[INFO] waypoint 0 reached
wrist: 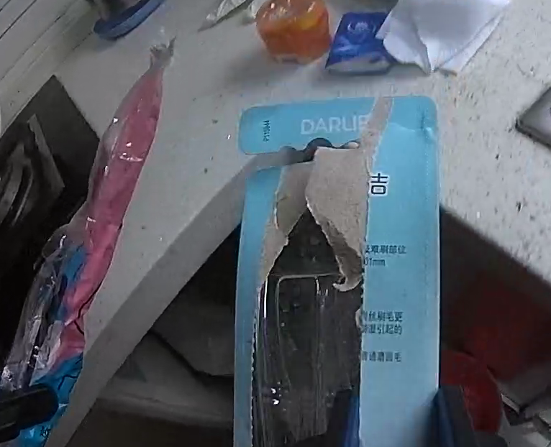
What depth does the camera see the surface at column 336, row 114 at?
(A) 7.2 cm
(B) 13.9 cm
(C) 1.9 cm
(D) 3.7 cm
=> B
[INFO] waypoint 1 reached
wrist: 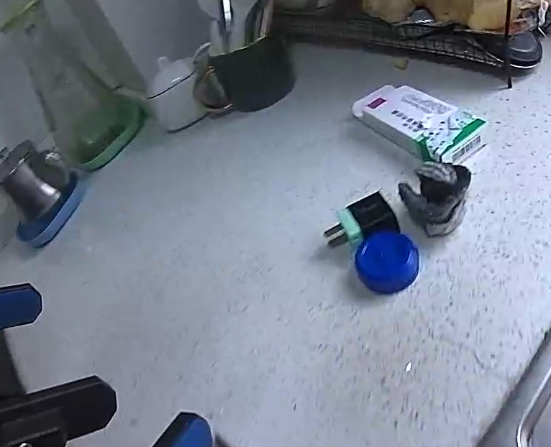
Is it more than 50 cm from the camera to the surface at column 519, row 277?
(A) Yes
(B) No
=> B
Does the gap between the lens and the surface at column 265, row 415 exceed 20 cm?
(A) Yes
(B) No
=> A
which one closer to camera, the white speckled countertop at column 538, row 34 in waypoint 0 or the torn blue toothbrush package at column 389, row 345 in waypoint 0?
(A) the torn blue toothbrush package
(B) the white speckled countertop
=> A
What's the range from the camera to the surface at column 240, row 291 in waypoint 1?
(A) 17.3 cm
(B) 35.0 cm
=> B
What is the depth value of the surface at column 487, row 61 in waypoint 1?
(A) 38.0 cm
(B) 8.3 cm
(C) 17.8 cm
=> A
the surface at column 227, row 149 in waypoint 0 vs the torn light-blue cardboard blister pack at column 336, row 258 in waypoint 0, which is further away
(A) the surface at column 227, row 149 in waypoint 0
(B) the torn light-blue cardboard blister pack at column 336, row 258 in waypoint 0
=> A
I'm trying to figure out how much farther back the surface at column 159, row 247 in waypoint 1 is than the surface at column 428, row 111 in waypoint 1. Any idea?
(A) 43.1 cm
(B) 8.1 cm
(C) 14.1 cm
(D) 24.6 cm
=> B
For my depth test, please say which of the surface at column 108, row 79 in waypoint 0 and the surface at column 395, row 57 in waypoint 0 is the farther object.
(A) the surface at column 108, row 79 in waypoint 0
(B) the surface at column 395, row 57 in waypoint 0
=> A
